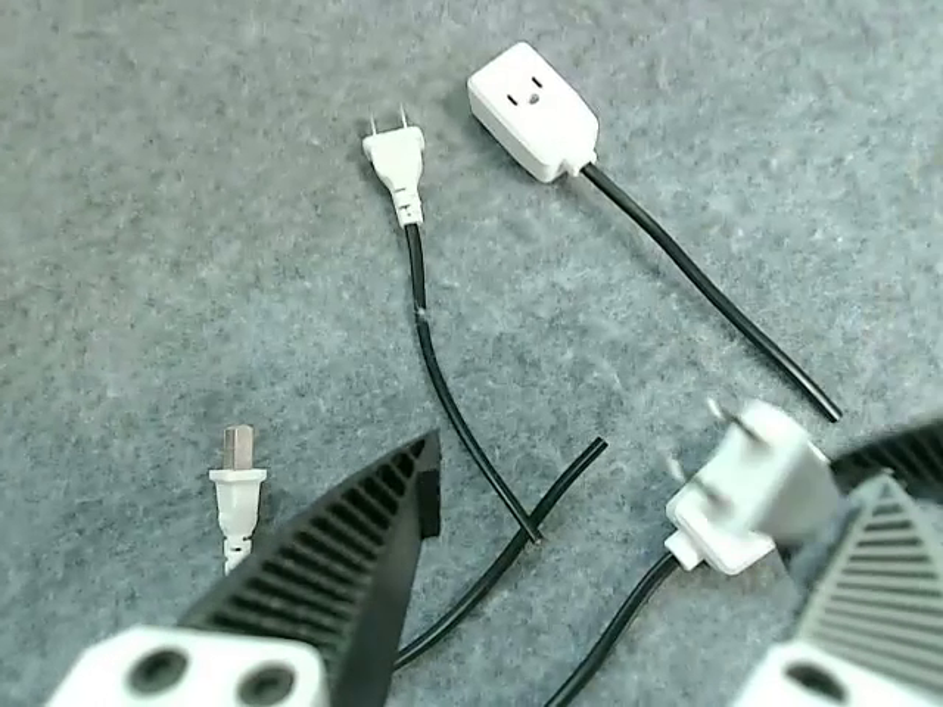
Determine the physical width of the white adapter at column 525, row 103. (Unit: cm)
3.1 centimetres
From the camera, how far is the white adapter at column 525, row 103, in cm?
24.9 centimetres
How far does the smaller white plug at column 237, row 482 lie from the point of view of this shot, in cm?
22.6 centimetres
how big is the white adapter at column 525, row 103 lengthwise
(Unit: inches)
2.1 inches
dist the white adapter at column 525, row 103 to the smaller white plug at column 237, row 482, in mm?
171 millimetres
